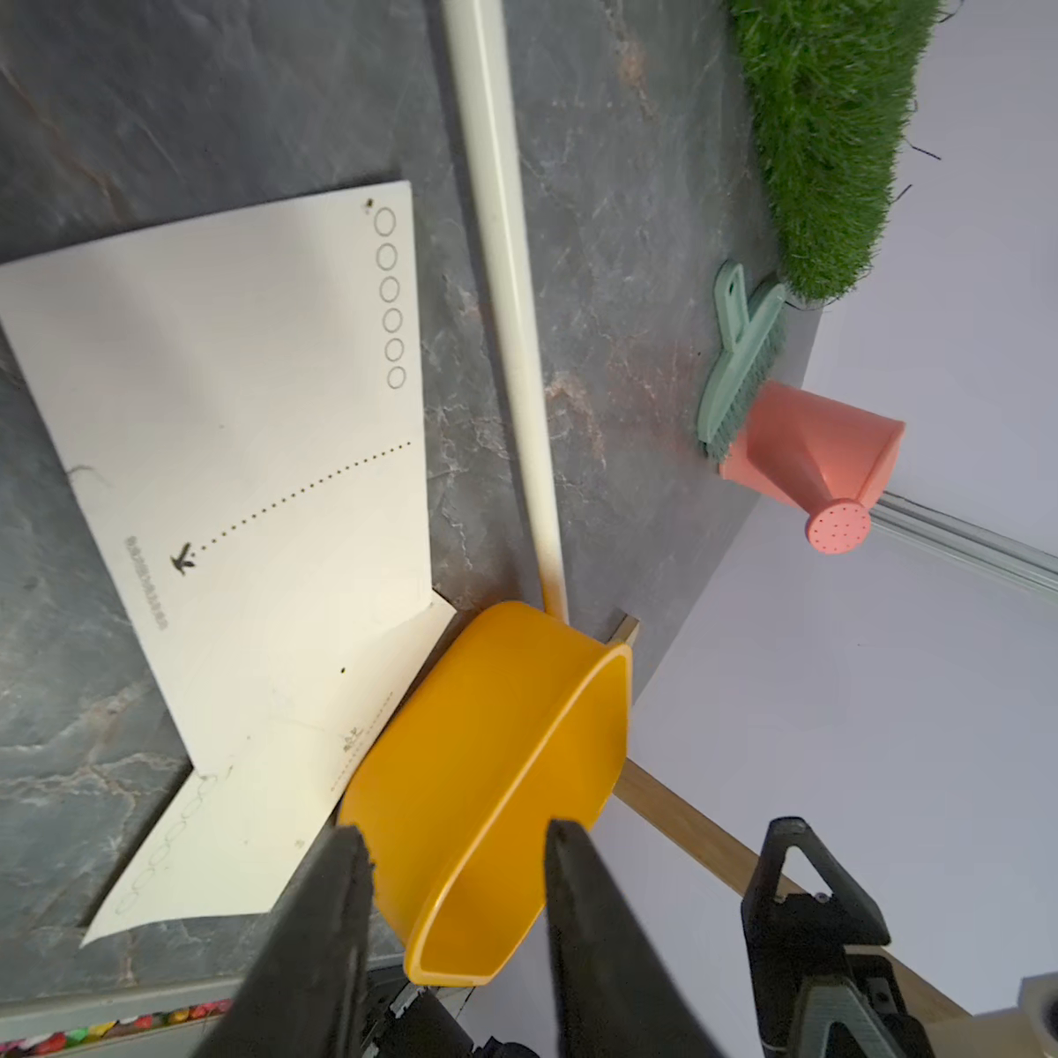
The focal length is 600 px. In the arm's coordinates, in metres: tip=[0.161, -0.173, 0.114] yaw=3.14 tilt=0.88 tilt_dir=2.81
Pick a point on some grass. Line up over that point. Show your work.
Grass: pixel (828, 53)
Spot straight below the gripper: (141, 562)
Gap right in the picture: about 0.300 m
Gap up in the picture: about 0.074 m
Picture right, in the arm's axes = (cos(yaw), sin(yaw)) = (cos(3.14), sin(3.14)) = (-1.000, 0.002)
Picture up, in the arm's axes = (-sin(yaw), cos(yaw)) = (-0.002, -1.000)
Move = gap right * picture right + gap up * picture up = 0.300 * (-1.000, 0.002) + 0.074 * (-0.002, -1.000) = (-0.300, -0.073) m
Goal = tip + move = (0.161, -0.173) + (-0.300, -0.073) = (-0.139, -0.246) m
Distance to move = sqrt((-0.300)^2 + (-0.073)^2) = 0.309 m
Lined up already (within 0.02 m)? 0.309 >= 0.02, so no
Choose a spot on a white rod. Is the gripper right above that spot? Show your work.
White rod: pixel (504, 277)
Spot straight below the gripper: (141, 562)
Gap right in the picture: about 0.116 m
Gap up in the picture: about 0.035 m
Picture right, in the arm's axes = (cos(yaw), sin(yaw)) = (cos(3.14), sin(3.14)) = (-1.000, 0.002)
Picture up, in the arm's axes = (-sin(yaw), cos(yaw)) = (-0.002, -1.000)
Move = gap right * picture right + gap up * picture up = 0.116 * (-1.000, 0.002) + 0.035 * (-0.002, -1.000) = (-0.116, -0.035) m
Goal = tip + move = (0.161, -0.173) + (-0.116, -0.035) = (0.045, -0.208) m
Distance to move = sqrt((-0.116)^2 + (-0.035)^2) = 0.121 m
Lined up (within 0.02 m)? 0.121 >= 0.02, so no
